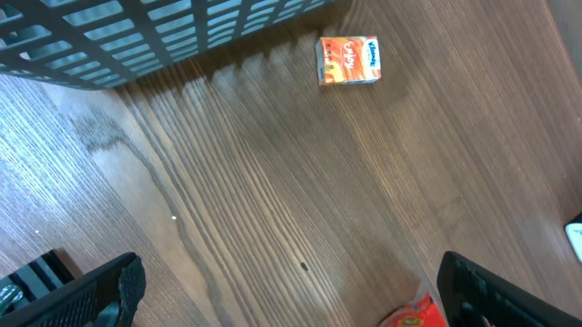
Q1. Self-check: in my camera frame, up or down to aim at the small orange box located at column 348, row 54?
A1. up

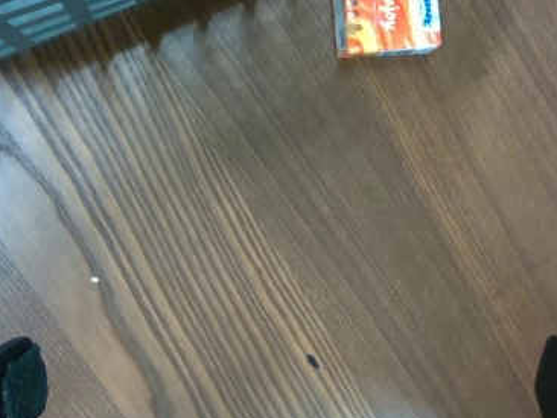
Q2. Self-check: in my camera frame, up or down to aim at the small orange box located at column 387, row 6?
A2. up

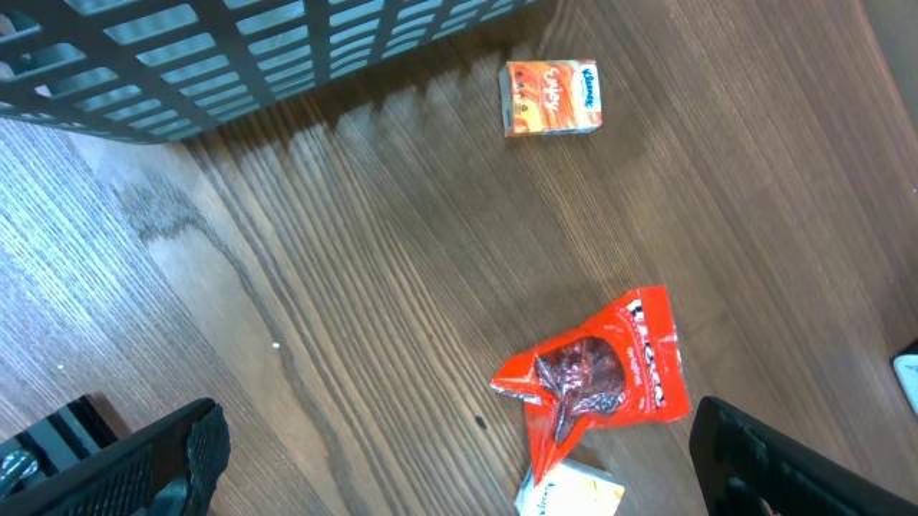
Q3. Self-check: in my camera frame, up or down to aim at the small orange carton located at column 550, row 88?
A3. up

